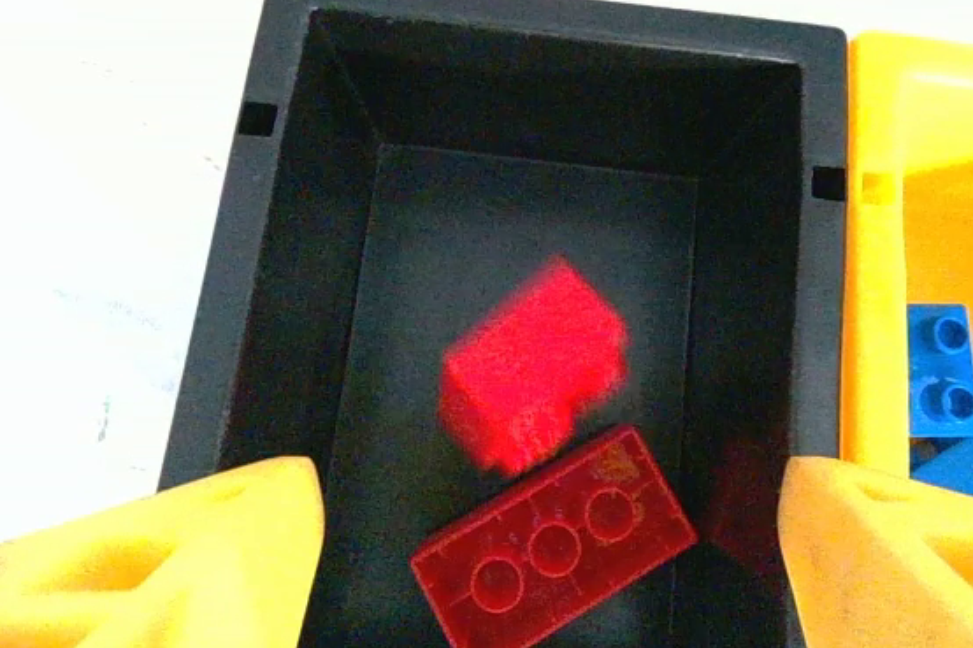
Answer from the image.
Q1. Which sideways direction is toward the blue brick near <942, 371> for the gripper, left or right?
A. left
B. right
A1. B

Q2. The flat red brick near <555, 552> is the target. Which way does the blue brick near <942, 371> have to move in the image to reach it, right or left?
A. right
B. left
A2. B

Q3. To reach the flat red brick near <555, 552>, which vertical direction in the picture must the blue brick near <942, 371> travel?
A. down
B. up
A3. A

